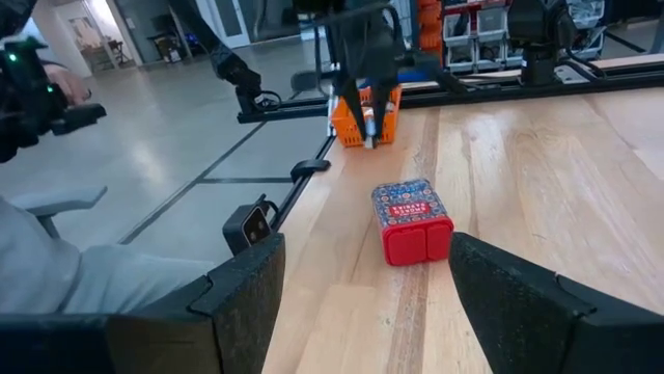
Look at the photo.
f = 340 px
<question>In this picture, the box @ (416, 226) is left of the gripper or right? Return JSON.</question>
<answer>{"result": "right"}</answer>
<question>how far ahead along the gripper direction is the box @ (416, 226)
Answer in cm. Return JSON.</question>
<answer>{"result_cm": 18.0}</answer>
